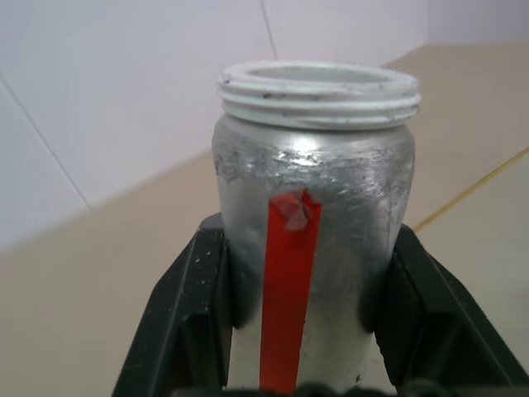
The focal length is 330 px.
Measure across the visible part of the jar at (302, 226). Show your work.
Physical size ~ 3.6 cm
Edge pixels: (222, 219), (396, 235)
Size in the image = sqrt((396 - 222)**2 + (235 - 219)**2) = 175 px
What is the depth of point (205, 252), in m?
0.07
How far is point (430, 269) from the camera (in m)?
0.07
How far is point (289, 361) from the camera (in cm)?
7.4
